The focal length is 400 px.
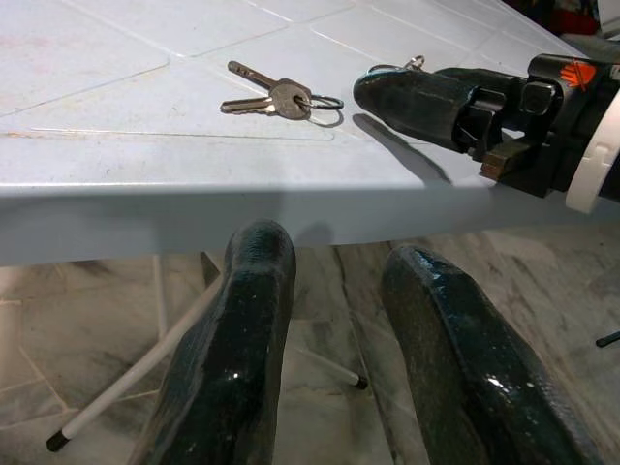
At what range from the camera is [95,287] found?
0.87m

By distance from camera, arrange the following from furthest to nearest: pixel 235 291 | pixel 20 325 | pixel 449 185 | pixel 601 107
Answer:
pixel 20 325 > pixel 449 185 > pixel 601 107 > pixel 235 291

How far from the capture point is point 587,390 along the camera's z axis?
100.4cm

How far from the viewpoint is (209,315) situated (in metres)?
0.07

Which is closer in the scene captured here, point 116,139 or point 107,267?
point 116,139

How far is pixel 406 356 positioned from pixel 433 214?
0.12 m

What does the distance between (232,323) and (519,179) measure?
15.9 cm

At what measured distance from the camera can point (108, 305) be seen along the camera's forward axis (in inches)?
33.64

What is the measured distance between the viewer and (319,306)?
962 millimetres

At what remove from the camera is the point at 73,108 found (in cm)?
16.4

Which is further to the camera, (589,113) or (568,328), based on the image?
(568,328)

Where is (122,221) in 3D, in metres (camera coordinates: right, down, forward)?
(-0.069, -0.005, 0.144)

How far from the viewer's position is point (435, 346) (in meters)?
0.07

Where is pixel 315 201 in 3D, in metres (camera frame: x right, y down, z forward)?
(0.002, -0.014, 0.169)

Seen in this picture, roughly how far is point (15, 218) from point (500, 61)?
383 millimetres

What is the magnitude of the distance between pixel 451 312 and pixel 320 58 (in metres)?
0.23

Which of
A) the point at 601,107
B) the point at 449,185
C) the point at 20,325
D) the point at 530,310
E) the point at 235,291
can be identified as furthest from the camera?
the point at 530,310

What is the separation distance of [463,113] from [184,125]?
121 mm

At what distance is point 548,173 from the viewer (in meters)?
0.16

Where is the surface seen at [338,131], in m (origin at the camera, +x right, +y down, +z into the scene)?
(0.014, -0.052, 0.198)

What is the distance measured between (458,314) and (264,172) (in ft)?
0.37

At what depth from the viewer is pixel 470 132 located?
0.558 ft
